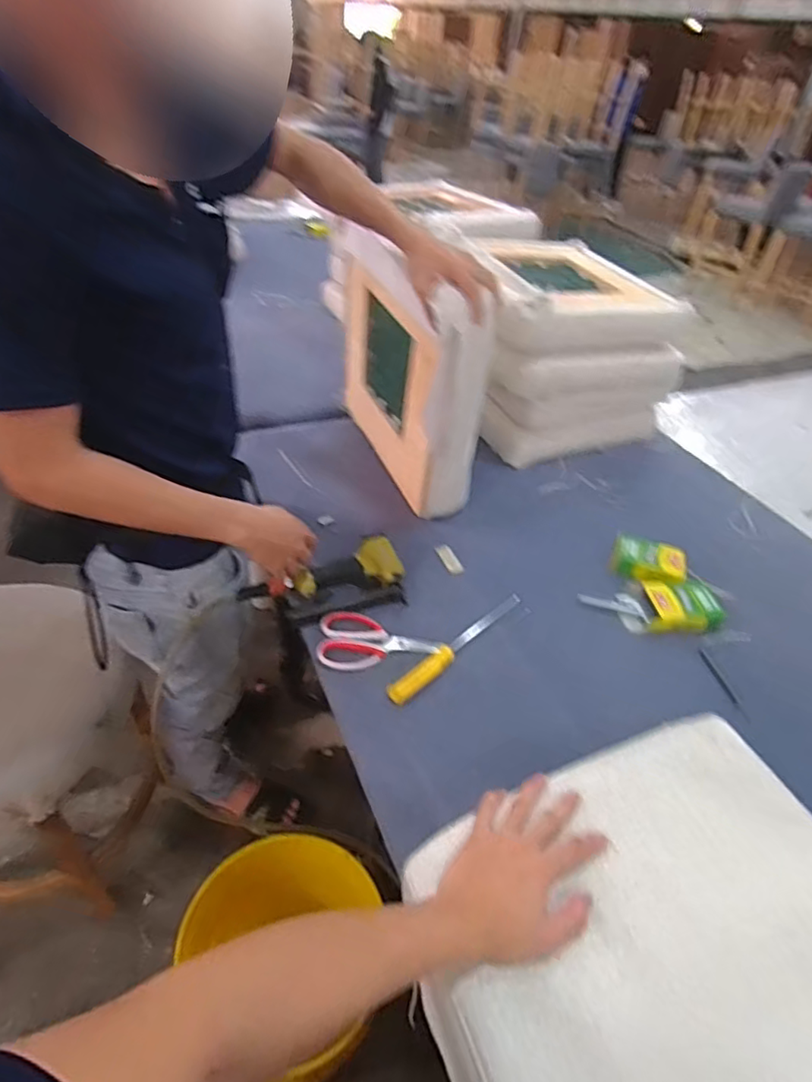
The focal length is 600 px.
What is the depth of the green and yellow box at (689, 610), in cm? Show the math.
Edges: (649, 608), (723, 607)
True span ≈ 12.1 cm
Span in pixels = √((723 − 649)² + (608 − 607)²) = 74 px
Depth = focal length × true span / span in pixels = 600 × 12.1 / 74 = 98.1 cm
